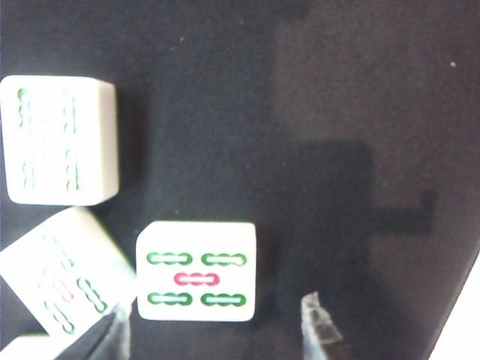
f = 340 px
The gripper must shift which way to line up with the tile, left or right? left
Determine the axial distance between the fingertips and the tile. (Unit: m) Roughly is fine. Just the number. 0.03
